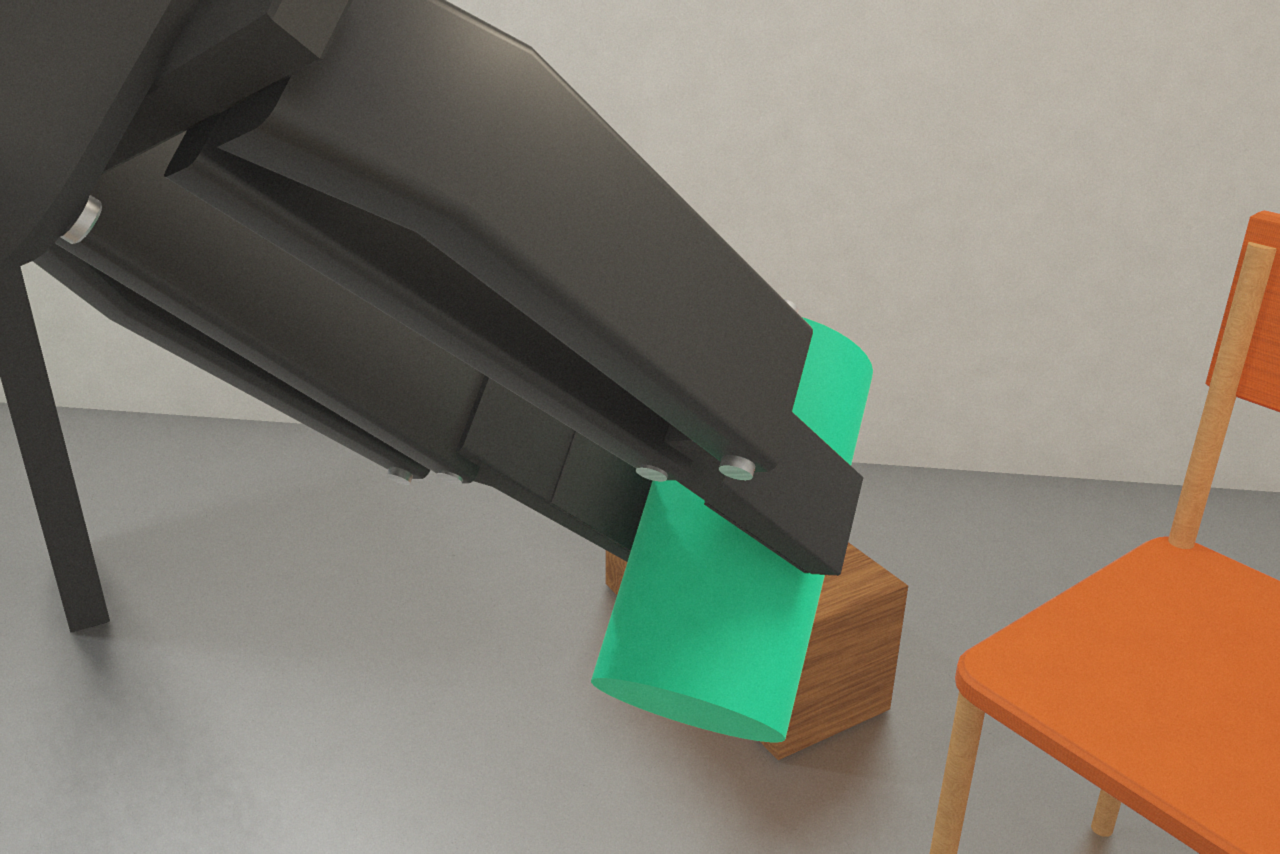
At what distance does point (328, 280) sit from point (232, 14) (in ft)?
0.21

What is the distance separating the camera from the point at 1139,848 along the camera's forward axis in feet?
4.85

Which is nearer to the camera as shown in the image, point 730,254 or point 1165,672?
point 730,254

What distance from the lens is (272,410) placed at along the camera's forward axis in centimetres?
254.5

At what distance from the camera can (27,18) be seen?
0.10 m

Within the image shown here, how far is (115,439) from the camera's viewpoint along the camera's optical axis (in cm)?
247.2

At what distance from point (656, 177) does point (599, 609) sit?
1840 mm

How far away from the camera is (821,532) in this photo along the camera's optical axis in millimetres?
180

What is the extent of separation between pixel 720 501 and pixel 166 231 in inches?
3.37

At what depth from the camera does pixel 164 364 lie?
252.6 cm

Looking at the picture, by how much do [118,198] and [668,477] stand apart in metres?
0.08

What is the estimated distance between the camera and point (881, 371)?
231.5 cm

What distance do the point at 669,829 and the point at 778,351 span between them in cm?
146.1

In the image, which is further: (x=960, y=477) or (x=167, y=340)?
(x=960, y=477)

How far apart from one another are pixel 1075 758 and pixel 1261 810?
14.8 centimetres

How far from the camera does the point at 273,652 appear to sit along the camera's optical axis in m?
1.82

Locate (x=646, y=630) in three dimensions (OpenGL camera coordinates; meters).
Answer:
(0.001, -0.034, -0.183)

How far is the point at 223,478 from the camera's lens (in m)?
2.32

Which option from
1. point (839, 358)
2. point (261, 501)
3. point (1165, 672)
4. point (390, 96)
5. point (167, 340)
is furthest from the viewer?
point (261, 501)

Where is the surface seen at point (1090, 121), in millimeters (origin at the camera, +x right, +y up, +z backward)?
(827, 561, -2042)

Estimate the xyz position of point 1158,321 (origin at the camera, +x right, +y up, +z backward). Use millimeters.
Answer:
(1022, 208, -2193)

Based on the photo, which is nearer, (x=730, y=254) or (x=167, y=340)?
(x=730, y=254)

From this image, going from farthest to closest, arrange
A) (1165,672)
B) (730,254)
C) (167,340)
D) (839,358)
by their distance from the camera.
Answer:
(1165,672)
(839,358)
(167,340)
(730,254)
